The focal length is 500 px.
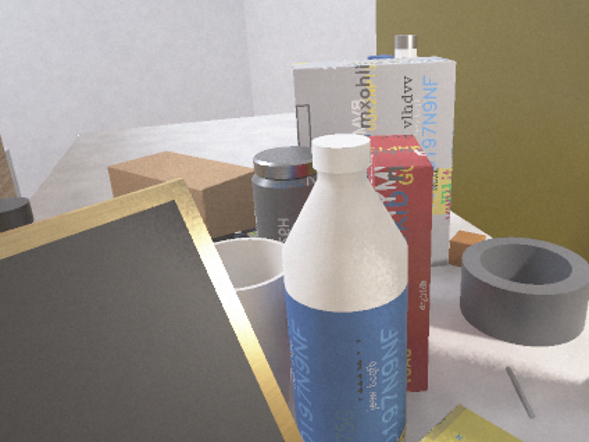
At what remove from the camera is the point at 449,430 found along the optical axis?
11.35 inches

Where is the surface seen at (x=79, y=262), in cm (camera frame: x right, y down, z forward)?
(-8.1, 1.5, 19.7)

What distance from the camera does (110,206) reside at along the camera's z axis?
0.210m

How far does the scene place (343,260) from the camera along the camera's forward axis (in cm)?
24.3

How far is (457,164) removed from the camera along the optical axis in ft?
3.624

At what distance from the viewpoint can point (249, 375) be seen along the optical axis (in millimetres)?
228

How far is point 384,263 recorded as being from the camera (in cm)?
24.6

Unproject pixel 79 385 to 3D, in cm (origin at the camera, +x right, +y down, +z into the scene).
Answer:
(-7.5, 5.8, 18.7)

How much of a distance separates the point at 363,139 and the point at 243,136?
0.954m

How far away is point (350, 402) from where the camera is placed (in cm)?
27.1

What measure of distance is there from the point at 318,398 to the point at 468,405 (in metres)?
0.129

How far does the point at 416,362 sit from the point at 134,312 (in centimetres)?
21.6

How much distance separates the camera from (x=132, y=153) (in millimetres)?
1088

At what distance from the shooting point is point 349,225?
24.4 centimetres

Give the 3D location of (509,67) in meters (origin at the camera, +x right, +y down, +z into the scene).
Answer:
(0.397, -0.284, 0.872)
